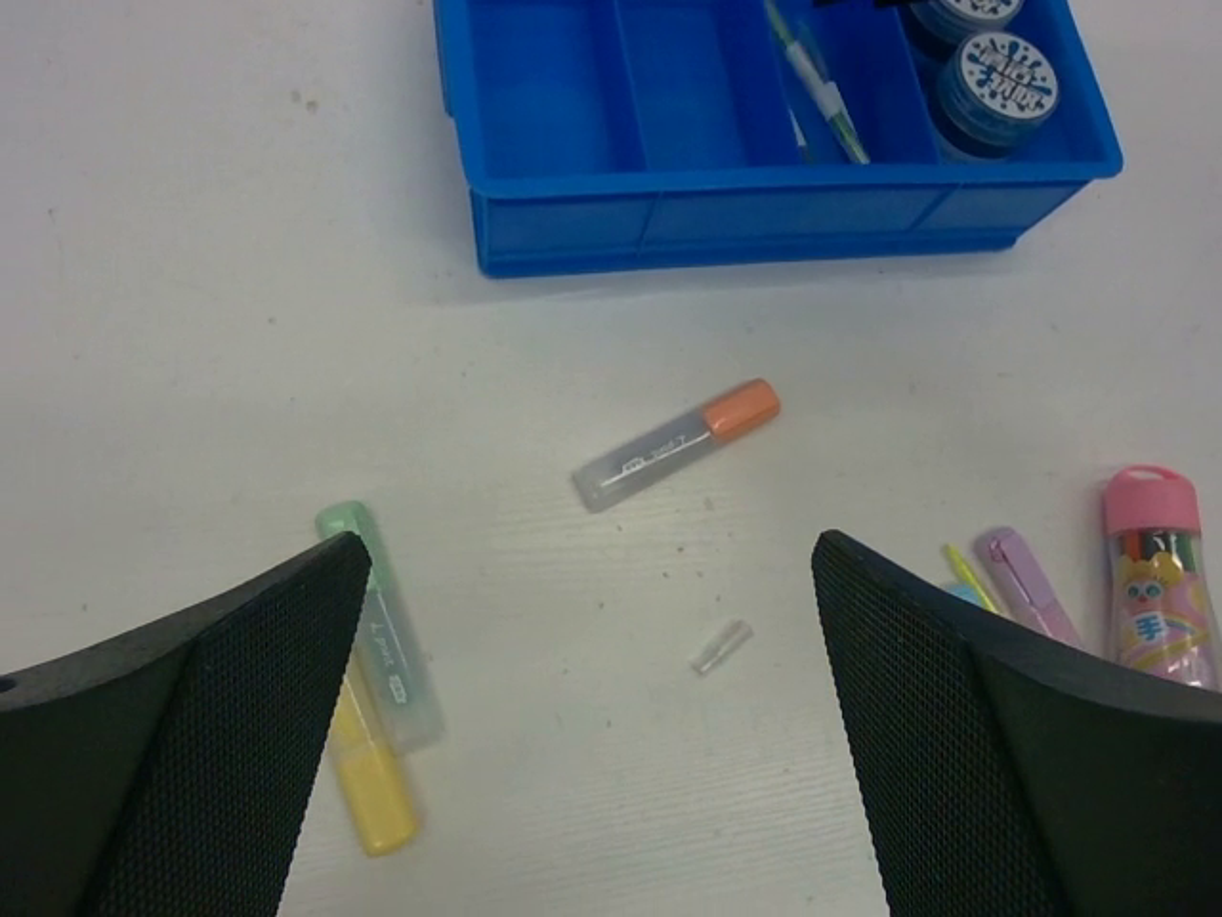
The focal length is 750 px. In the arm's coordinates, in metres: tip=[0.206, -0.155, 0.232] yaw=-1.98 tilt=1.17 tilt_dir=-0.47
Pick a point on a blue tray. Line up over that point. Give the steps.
Blue tray: at (625, 132)
Where the gripper would land: (533, 660)
Gap right in the image ≈ 0.038 m
Gap up in the image ≈ 0.272 m
Image right, in the arm's axes = (cos(yaw), sin(yaw)) = (cos(-1.98), sin(-1.98)) = (-0.398, -0.917)
Image up, in the arm's axes = (-sin(yaw), cos(yaw)) = (0.917, -0.398)
Move = gap right · image right + gap up · image up = 0.038 · (-0.398, -0.917) + 0.272 · (0.917, -0.398) = (0.234, -0.143) m
New position = tip + move = (0.206, -0.155) + (0.234, -0.143) = (0.440, -0.298) m
Distance to move = √(0.234² + (-0.143)²) = 0.274 m
Lined up to begin with (within 0.02 m)? 0.274 ≥ 0.02, so no
